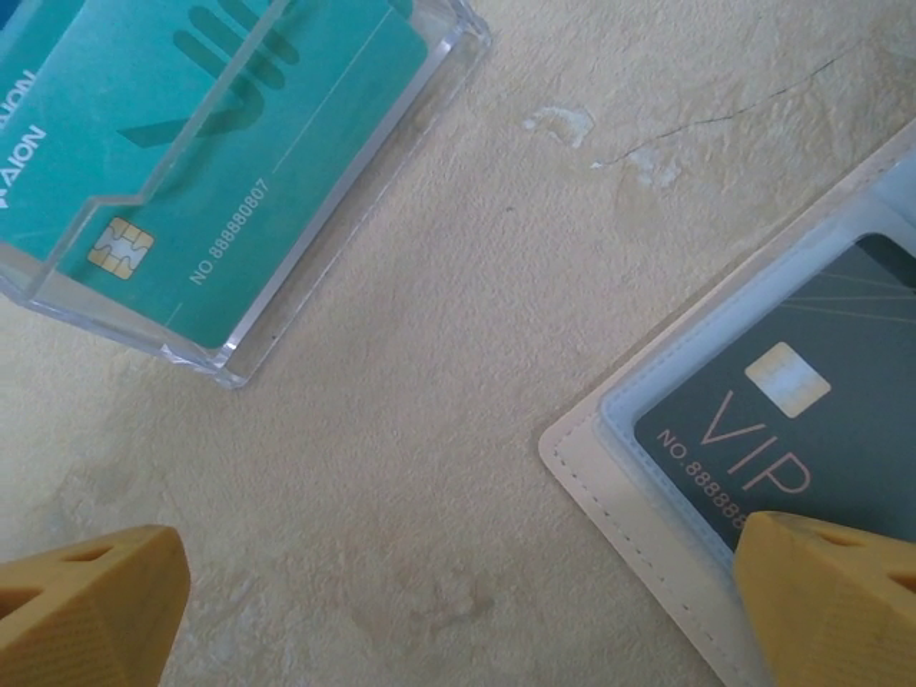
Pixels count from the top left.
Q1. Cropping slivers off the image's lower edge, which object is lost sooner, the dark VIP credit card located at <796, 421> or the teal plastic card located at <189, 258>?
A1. The dark VIP credit card

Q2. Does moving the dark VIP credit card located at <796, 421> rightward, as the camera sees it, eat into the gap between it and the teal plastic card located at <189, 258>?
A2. No

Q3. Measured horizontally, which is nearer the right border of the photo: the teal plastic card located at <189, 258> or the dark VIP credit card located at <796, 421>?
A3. The dark VIP credit card

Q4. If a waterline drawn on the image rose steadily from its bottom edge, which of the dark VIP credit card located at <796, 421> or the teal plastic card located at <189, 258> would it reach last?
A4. The teal plastic card

